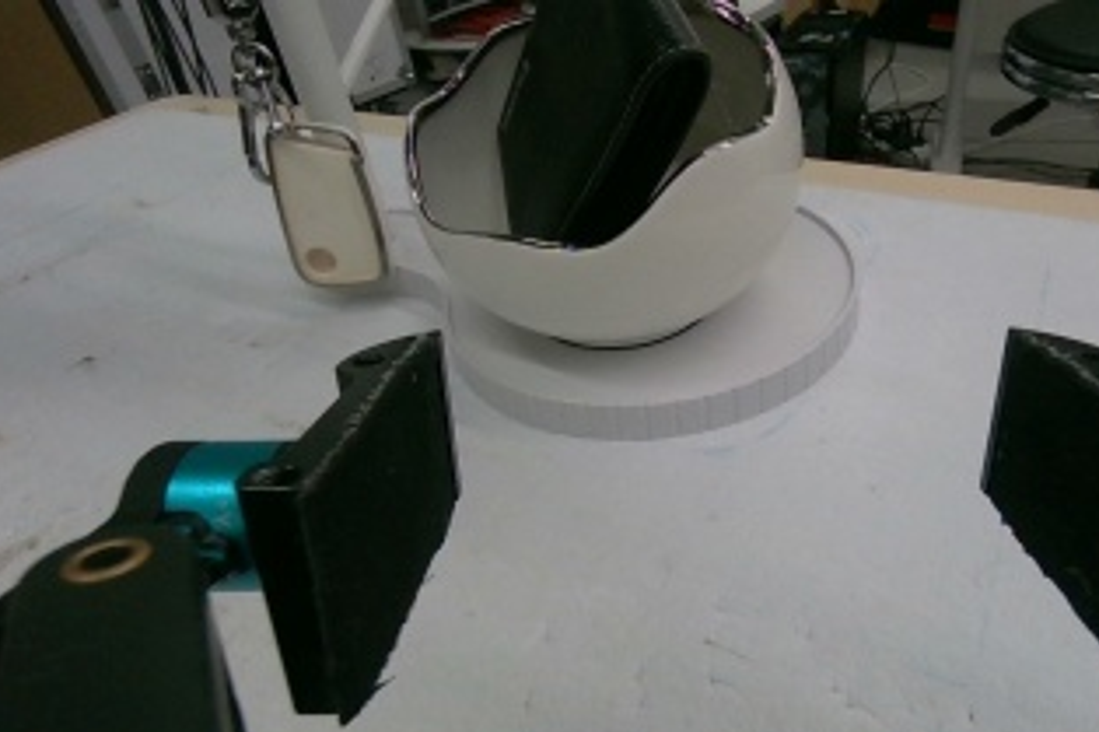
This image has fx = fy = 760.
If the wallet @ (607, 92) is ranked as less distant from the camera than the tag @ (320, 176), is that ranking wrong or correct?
correct
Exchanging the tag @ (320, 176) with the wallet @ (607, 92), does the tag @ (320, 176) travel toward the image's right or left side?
right
